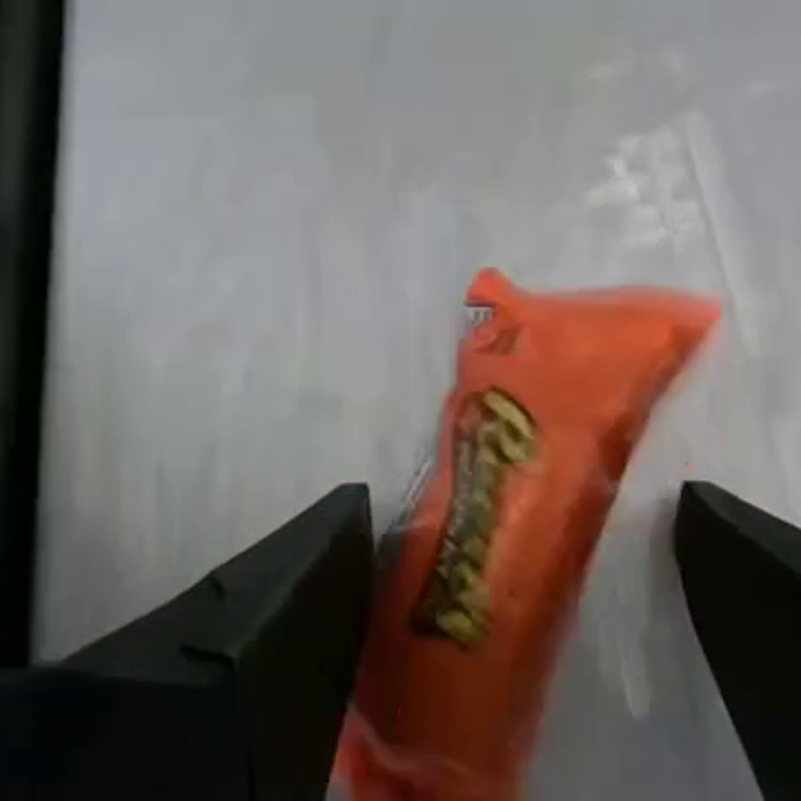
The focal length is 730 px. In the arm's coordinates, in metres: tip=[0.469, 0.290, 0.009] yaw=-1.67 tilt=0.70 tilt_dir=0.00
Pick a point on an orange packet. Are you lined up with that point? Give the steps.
Orange packet: at (506, 535)
Going straight down, the gripper lands at: (540, 524)
Offset right in the image ≈ -0.005 m
Offset up in the image ≈ -0.004 m
Image right, in the arm's axes = (cos(yaw), sin(yaw)) = (cos(-1.67), sin(-1.67)) = (-0.099, -0.995)
Image up, in the arm's axes = (-sin(yaw), cos(yaw)) = (0.995, -0.099)
Move = offset right × image right + offset up × image up = -0.005 × (-0.099, -0.995) + (-0.004) × (0.995, -0.099) = (-0.003, 0.005) m
Goal = tip + move = (0.469, 0.290) + (-0.003, 0.005) = (0.466, 0.295) m
Distance to move = √((-0.003)² + 0.005²) = 0.006 m
Lined up (within 0.02 m)? 0.006 < 0.02, so yes
